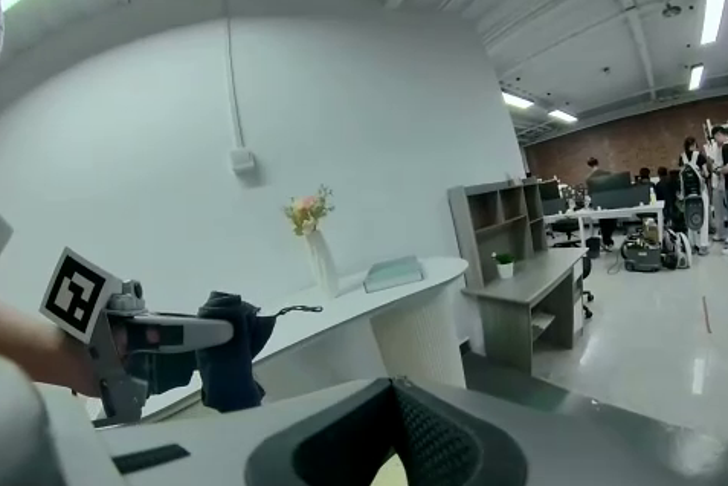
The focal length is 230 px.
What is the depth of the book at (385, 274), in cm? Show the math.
Actual size ~ 16.6 cm
Edge pixels: (365, 280), (421, 266)
Size in pixels = sqrt((421 - 365)**2 + (280 - 266)**2) = 58 px
Distance from the camera = focal length * actual size / size in pixels = 230 * 16.6 / 58 = 65.8 cm
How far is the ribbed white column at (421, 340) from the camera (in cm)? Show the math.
Actual size ~ 24.5 cm
Edge pixels: (379, 347), (455, 336)
Size in pixels = sqrt((455 - 379)**2 + (347 - 336)**2) = 77 px
Distance from the camera = focal length * actual size / size in pixels = 230 * 24.5 / 77 = 73.2 cm
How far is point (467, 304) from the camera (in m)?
1.413
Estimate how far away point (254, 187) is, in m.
0.821
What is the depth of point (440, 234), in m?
1.276
